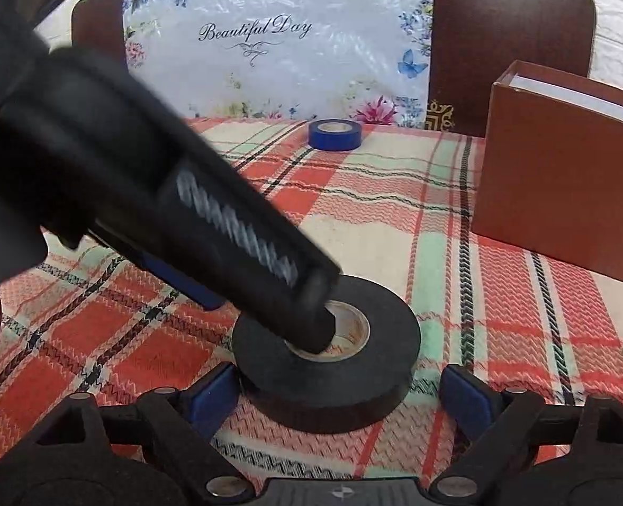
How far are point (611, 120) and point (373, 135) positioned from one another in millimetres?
272

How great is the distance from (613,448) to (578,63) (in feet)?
1.550

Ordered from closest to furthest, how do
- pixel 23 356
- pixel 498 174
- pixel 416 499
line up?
pixel 416 499
pixel 23 356
pixel 498 174

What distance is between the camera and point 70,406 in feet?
0.241

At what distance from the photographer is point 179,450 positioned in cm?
6.4

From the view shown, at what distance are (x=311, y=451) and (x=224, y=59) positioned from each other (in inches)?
19.94

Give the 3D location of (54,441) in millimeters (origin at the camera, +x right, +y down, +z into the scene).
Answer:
(-57, 39, 64)

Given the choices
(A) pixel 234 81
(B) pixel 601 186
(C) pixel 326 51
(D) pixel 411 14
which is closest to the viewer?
(B) pixel 601 186

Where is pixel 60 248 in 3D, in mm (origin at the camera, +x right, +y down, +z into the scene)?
(-172, -5, 227)

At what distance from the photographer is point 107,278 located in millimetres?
198

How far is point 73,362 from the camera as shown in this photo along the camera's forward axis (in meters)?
0.146

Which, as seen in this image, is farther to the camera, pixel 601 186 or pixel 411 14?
pixel 411 14

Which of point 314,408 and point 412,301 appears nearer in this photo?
point 314,408

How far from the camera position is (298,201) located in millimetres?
270

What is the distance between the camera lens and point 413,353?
4.74 inches

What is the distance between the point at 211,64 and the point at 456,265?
0.449 meters

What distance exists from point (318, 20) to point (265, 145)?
0.192 m

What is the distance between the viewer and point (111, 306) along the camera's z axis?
7.00 inches

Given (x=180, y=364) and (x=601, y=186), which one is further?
(x=601, y=186)

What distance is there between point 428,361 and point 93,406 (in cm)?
11.9

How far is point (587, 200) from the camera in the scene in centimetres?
18.1

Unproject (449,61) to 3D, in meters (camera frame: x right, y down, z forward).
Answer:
(0.157, -0.228, 0.401)

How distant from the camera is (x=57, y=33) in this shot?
543mm
